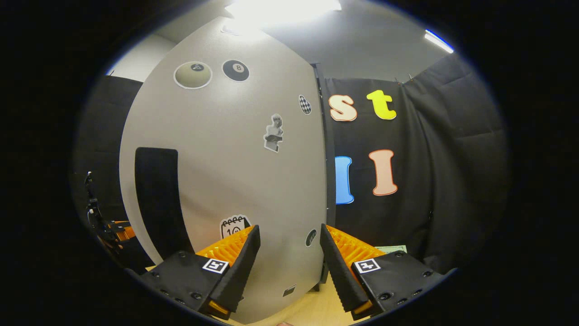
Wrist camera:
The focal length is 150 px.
Operator: In terms of depth, which comes first from the camera: the point at (305, 84) or the point at (198, 114)?
Robot: the point at (198, 114)
Operator: What's the z-distance of the door @ (235, 172) from the camera, in centimetres? Roughly is fine. Say it as you would aloud.
Robot: fourteen centimetres
Operator: which is nearer, the point at (190, 206) or the point at (390, 236)
Robot: the point at (190, 206)
Operator: Depth of the point at (238, 104) from the viewer, in centimetres? Roughly is fine. Say it as you would aloud.
Robot: fifteen centimetres
Operator: Give me the depth of the point at (386, 216). Measure in centimetres. Roughly is fine. Say it as you would aloud.
Robot: sixty-three centimetres
Operator: For this image, determine the depth of the point at (379, 131). Measure in centimetres. Roughly is fine. Say it as you would aloud.
Robot: seventy centimetres
